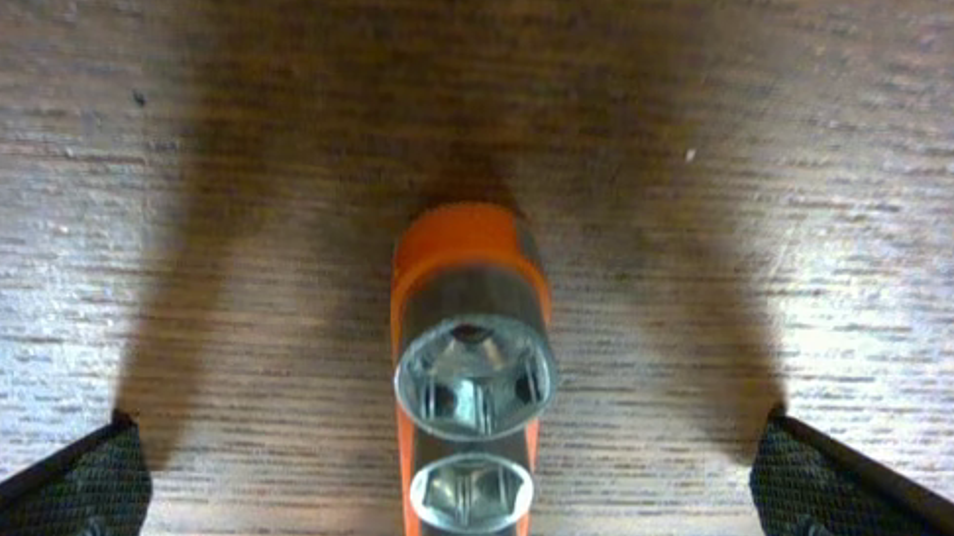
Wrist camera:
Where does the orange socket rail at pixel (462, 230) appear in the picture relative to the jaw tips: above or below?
Above
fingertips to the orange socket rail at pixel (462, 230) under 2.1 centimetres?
No
